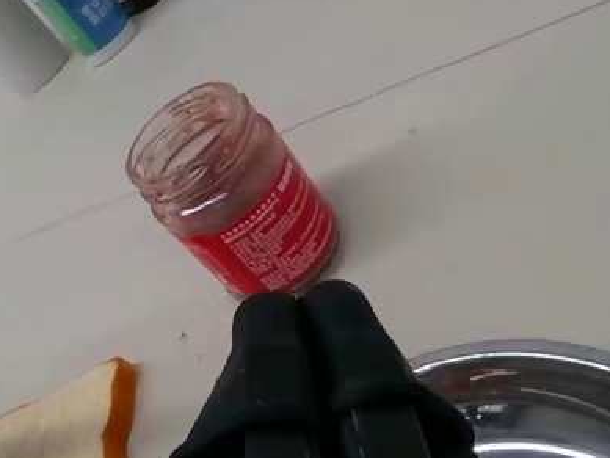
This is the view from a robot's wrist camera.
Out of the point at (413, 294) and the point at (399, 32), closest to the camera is the point at (413, 294).
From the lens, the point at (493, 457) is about 0.18 meters away.
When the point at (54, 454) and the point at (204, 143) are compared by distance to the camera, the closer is the point at (204, 143).
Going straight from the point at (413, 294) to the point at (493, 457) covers 0.07 meters.
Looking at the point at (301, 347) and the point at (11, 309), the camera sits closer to the point at (301, 347).
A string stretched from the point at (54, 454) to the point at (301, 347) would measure 0.23 meters.
